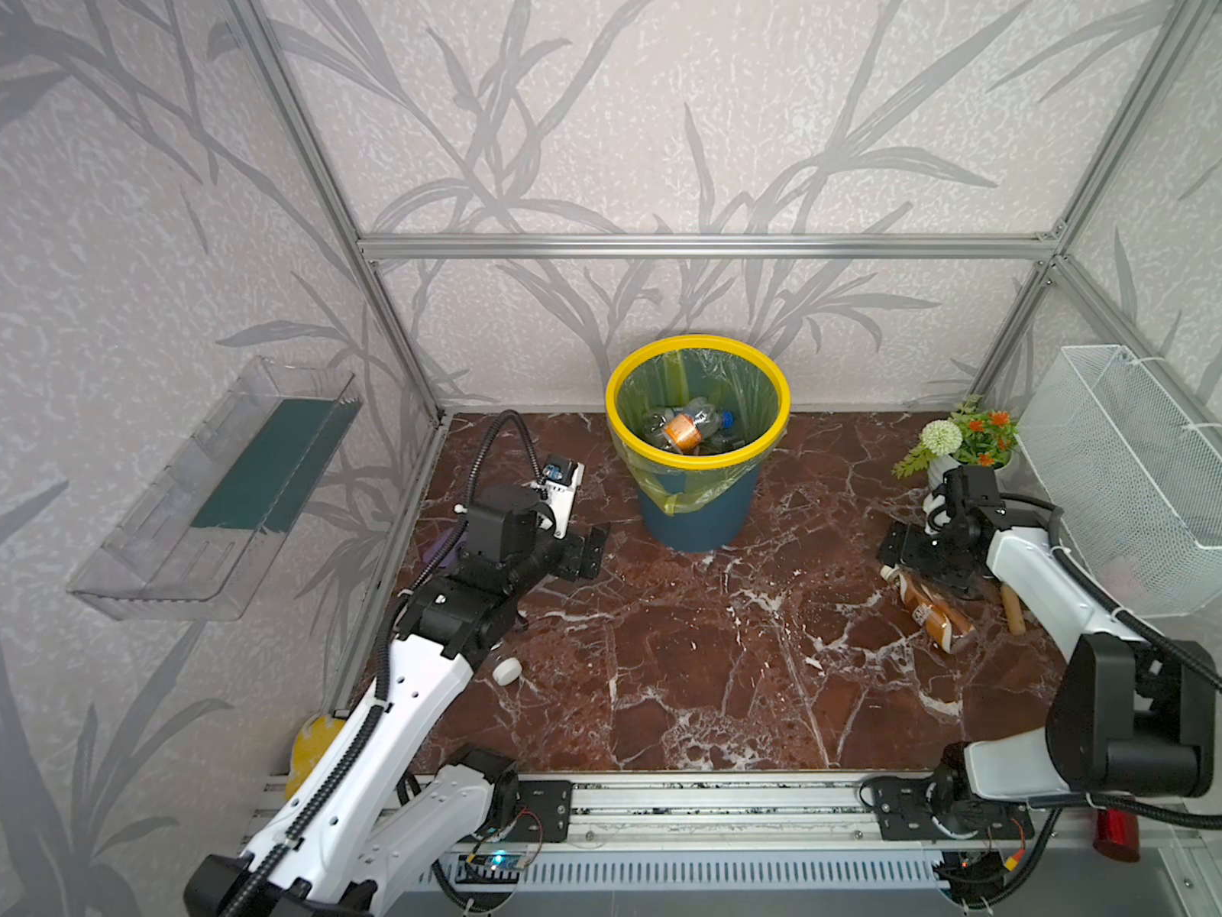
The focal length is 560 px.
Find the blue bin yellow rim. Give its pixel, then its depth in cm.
(692, 503), 82.5 cm
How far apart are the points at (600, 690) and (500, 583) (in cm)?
39.3
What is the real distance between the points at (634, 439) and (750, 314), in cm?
46.3
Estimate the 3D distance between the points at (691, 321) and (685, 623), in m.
0.579
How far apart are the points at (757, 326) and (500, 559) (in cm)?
77.0
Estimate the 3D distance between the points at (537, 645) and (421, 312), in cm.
67.0
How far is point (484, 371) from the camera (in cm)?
120.7
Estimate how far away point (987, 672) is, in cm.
88.0
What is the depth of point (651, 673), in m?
0.877
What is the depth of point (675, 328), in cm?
113.5
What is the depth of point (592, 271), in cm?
103.3
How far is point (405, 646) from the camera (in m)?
0.485
